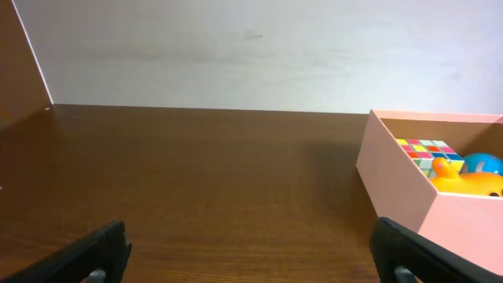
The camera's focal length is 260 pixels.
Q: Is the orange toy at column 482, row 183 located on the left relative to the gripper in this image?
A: No.
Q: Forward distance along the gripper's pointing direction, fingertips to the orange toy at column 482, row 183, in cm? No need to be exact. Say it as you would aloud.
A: Seventeen centimetres.
